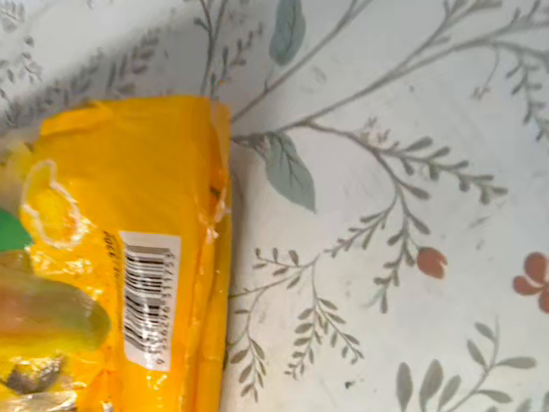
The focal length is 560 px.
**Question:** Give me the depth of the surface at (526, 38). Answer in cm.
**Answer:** About 20.5 centimetres.

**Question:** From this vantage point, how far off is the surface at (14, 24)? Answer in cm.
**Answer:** The surface at (14, 24) sits about 31.3 centimetres away.

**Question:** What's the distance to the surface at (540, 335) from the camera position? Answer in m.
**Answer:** Roughly 0.189 metres.

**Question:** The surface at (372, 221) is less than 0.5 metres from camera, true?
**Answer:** yep

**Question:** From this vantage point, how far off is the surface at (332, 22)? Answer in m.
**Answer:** It's 0.233 metres away.

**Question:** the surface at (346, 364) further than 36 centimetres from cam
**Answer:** nope

